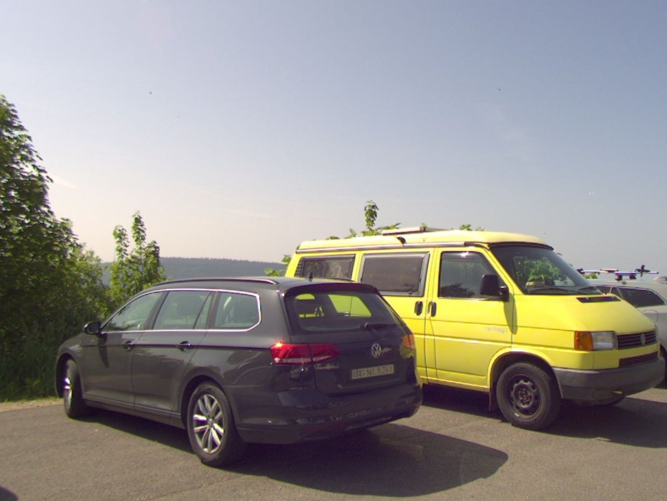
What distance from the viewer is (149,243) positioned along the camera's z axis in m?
15.0

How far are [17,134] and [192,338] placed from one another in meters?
8.08

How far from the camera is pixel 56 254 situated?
11.0 metres

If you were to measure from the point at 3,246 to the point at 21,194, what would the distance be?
973mm

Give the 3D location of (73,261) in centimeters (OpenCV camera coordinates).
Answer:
(-558, 23, 1310)

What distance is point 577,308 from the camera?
5.73 meters

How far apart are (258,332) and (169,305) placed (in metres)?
1.54

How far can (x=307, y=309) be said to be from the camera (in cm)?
479

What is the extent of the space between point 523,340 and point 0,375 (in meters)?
7.34

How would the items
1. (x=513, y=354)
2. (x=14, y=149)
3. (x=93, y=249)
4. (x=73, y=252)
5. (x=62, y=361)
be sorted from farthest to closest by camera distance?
1. (x=93, y=249)
2. (x=73, y=252)
3. (x=14, y=149)
4. (x=62, y=361)
5. (x=513, y=354)

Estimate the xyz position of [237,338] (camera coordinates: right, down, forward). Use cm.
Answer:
(-73, 65, 469)

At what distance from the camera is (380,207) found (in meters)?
18.4

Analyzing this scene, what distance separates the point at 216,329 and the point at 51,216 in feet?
31.0

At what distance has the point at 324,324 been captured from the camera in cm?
455

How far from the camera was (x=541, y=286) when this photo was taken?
6.05 m

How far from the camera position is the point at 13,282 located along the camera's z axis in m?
10.8

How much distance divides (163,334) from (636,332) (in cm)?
448

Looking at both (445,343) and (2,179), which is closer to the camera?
(445,343)

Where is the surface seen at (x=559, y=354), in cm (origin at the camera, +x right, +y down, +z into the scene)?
(213, 95, 570)

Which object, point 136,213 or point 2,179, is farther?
point 136,213

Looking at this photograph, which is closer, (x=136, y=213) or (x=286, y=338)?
(x=286, y=338)

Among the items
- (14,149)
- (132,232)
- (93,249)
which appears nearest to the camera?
(14,149)

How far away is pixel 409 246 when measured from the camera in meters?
7.27
